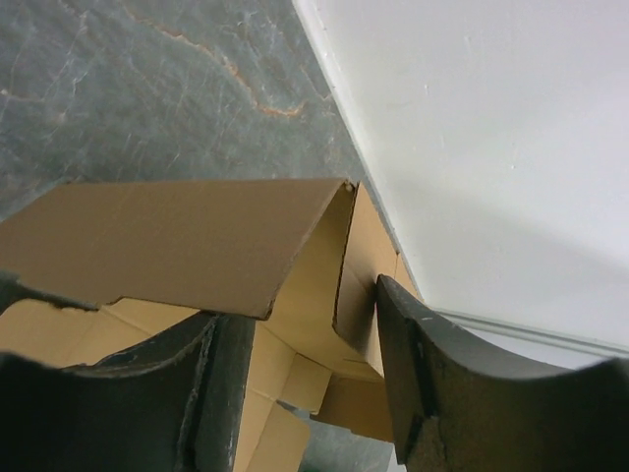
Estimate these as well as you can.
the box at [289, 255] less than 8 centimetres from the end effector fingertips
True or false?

true

